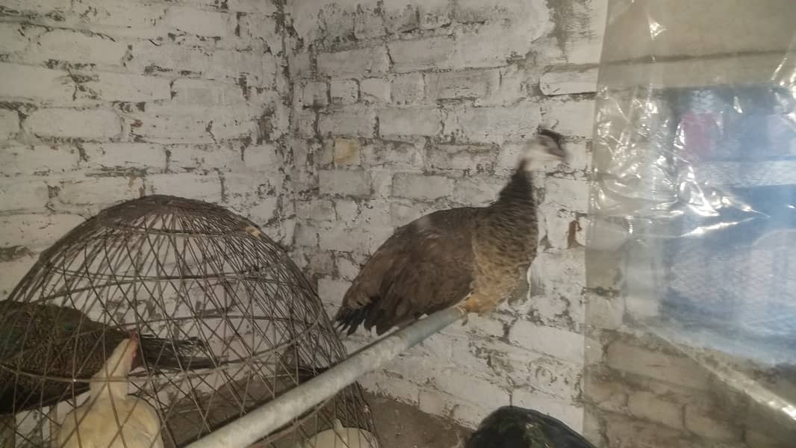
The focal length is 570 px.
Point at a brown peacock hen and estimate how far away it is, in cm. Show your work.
Pixel: (453, 255)
Opposite edges: (341, 328), (566, 157)
Apparent size = √((566 - 341)² + (328 - 157)²) = 283 px
Actual size ≈ 68.0 cm
Depth = focal length × actual size / apparent size = 570 × 68.0 / 283 = 137.0 cm
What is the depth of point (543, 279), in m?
1.397
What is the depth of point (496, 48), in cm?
139.6
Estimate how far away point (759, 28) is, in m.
1.041
